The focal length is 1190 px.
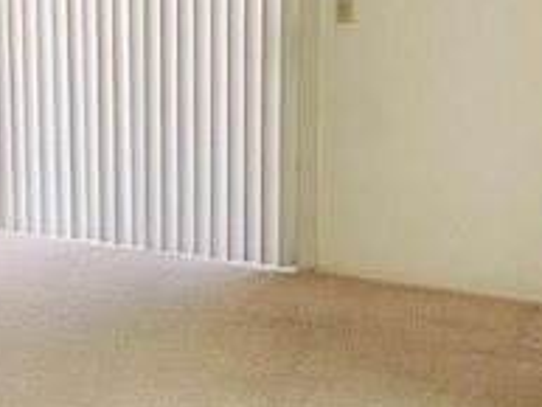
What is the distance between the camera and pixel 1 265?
4.52m

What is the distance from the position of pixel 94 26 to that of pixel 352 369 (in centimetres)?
182

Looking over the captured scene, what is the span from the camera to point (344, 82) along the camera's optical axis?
4361mm

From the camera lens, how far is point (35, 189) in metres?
4.93

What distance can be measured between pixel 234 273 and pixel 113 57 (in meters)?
0.97

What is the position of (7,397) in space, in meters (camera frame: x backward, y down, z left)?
(-3.31, 0.54, 0.74)

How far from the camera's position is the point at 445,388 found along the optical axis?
3.50 m

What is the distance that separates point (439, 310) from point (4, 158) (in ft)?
6.37

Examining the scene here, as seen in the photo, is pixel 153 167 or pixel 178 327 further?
pixel 153 167

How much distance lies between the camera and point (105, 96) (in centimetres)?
469

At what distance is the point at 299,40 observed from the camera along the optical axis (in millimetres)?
4363

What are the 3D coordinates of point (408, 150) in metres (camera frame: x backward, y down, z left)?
(-4.34, -0.20, -0.49)

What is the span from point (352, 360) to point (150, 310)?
0.76m

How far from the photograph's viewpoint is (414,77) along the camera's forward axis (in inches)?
168

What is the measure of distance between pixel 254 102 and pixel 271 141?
0.53 ft

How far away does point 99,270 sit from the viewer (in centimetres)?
449

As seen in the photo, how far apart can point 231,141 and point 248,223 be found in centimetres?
32

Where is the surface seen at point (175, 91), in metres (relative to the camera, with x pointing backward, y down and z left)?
(-4.57, -0.43, 0.37)

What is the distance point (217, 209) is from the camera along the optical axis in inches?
182
